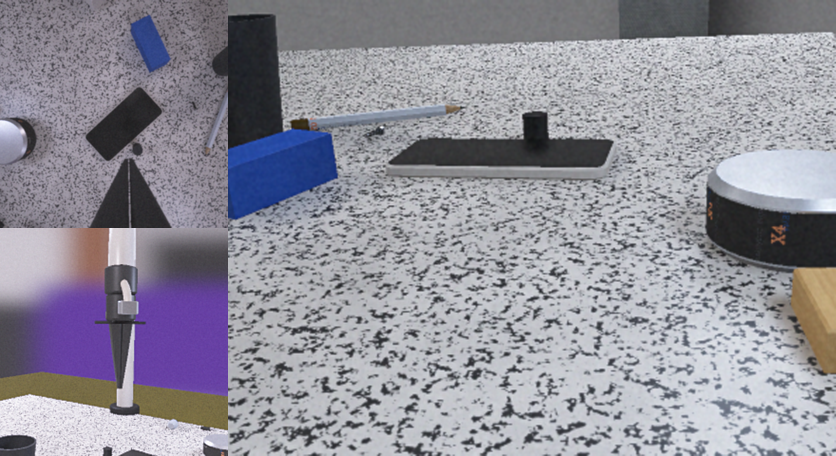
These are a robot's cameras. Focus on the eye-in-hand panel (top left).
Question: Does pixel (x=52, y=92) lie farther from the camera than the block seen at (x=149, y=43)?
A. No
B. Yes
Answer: B

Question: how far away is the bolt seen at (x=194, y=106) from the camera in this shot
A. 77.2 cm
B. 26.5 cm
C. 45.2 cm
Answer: B

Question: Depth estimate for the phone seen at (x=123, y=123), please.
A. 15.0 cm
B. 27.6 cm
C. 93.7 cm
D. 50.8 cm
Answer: B

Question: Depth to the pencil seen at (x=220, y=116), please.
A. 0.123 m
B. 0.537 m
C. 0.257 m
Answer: C

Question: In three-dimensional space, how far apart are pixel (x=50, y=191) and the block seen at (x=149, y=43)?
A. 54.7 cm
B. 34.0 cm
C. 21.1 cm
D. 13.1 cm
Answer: B

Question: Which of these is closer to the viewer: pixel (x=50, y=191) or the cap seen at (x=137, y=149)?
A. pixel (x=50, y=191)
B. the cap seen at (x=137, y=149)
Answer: B

